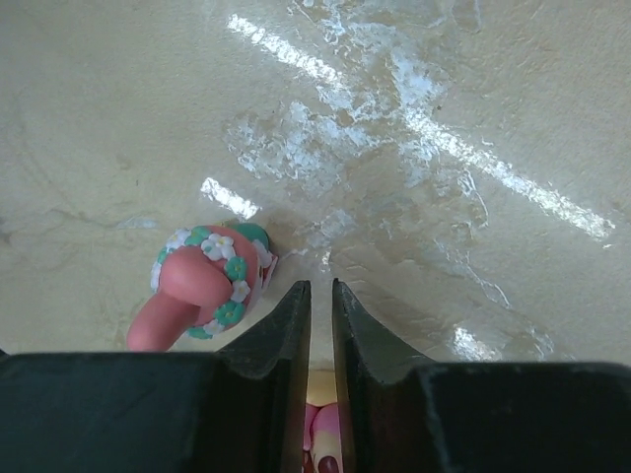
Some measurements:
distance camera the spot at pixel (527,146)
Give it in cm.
The distance from the camera to the spot at pixel (527,146) is 15.7 centimetres.
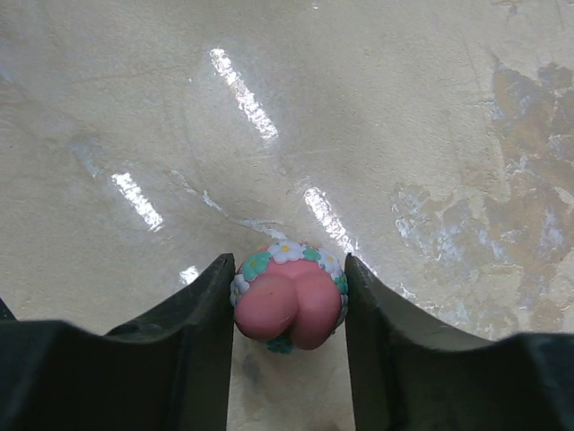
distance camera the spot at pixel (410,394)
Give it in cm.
The distance from the camera to the spot at pixel (410,394) is 6.1 centimetres.
